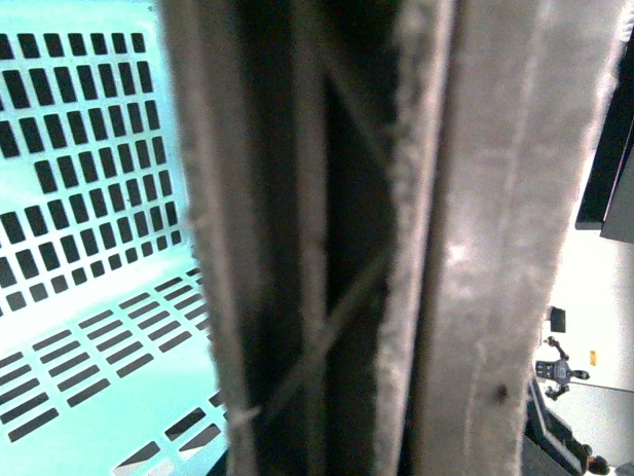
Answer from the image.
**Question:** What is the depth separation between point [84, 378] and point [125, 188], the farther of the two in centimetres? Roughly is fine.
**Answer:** 5

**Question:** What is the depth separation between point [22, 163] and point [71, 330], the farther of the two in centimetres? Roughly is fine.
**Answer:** 4

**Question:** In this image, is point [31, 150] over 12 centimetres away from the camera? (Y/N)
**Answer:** Y

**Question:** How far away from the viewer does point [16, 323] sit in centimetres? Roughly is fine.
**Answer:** 26

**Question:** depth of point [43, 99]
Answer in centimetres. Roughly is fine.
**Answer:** 24

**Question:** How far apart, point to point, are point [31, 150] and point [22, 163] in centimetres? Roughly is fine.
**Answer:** 1

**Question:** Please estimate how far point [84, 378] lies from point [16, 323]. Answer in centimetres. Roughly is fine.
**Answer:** 6

